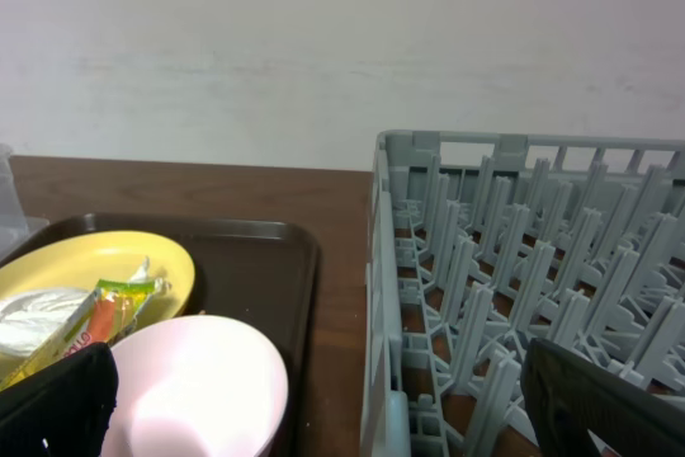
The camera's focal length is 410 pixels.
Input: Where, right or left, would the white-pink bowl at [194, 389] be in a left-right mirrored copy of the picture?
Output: right
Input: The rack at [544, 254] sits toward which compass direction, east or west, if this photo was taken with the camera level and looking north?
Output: east
